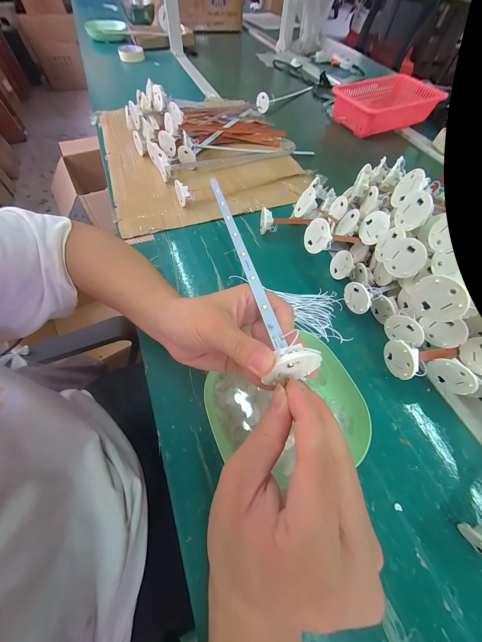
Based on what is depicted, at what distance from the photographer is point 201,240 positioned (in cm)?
34.3

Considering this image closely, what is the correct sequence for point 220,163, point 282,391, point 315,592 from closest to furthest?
point 315,592
point 282,391
point 220,163

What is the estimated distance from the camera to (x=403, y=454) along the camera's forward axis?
21.3cm

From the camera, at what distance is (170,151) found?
16.55 inches

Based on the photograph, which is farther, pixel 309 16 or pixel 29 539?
pixel 309 16

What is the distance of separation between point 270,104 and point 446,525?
2.965 ft

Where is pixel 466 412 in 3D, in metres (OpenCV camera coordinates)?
(0.248, 0.101, 0.238)

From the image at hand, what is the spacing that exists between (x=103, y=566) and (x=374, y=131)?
3.239 ft

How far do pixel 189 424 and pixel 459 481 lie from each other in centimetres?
26.2

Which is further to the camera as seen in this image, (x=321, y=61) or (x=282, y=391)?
(x=321, y=61)

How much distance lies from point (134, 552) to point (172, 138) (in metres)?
0.662

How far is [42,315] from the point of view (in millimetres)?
265

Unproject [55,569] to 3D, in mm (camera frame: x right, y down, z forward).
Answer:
(-174, 234, 204)

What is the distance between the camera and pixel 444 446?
21.8cm

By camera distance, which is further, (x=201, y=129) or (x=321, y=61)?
(x=321, y=61)

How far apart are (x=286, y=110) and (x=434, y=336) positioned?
804 mm

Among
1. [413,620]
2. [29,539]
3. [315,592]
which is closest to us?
[315,592]

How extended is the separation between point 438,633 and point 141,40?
153.0 centimetres

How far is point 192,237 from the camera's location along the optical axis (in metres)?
0.349

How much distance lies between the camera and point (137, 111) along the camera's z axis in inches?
16.25

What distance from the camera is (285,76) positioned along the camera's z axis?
870 mm

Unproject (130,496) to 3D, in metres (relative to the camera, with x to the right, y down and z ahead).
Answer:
(-0.154, 0.246, 0.303)

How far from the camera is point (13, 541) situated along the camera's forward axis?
0.179 meters
